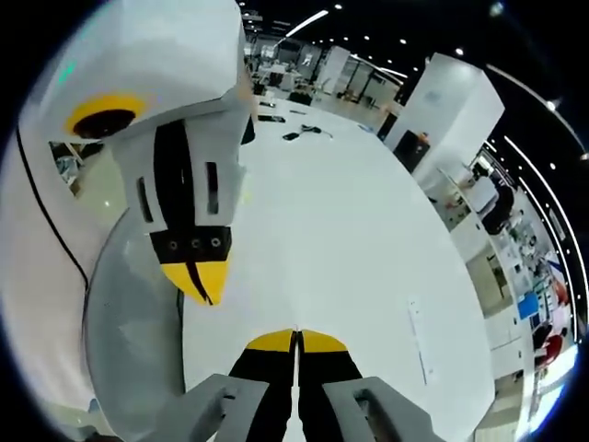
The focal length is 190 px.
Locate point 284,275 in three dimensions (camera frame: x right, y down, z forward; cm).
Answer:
(-2.3, 8.6, 43.1)

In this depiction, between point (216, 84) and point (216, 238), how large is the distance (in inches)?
3.05

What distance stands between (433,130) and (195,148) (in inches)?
116.83

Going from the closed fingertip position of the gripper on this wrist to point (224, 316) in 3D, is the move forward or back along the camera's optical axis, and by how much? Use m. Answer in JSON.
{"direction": "forward", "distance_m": 0.209}

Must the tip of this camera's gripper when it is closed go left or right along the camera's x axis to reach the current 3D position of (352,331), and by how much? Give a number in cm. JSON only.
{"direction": "right", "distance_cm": 11.7}

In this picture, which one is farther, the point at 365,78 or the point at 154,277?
the point at 365,78

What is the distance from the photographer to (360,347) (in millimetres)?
373

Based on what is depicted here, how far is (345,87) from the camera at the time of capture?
455.3cm

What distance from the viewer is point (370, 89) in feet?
14.40

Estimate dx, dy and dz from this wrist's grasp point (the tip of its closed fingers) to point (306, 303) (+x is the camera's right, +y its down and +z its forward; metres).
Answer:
(0.014, 0.088, 0.278)

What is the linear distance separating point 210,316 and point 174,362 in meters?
0.12

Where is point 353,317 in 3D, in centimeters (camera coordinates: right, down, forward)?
(13.7, 18.7, 41.5)

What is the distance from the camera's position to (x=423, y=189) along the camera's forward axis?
232.0cm

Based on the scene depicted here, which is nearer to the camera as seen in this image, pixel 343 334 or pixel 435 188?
pixel 343 334

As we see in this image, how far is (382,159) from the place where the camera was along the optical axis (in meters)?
1.09

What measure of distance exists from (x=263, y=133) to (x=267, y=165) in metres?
0.28

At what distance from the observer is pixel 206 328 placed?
31.2 centimetres

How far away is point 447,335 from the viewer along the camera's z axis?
44.9cm

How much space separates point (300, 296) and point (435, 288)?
20.59 inches

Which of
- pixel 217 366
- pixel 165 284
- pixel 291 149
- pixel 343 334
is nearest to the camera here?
pixel 217 366

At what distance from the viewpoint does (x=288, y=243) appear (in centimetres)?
48.5

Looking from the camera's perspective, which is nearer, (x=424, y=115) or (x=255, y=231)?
(x=255, y=231)

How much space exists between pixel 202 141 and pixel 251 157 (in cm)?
65.1

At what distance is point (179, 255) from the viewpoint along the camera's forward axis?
0.339ft

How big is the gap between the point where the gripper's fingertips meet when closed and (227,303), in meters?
0.28

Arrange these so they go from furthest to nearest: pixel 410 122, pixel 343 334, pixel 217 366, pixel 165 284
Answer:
pixel 410 122 > pixel 343 334 > pixel 165 284 > pixel 217 366

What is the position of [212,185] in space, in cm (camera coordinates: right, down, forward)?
(-4.1, -2.5, 8.7)
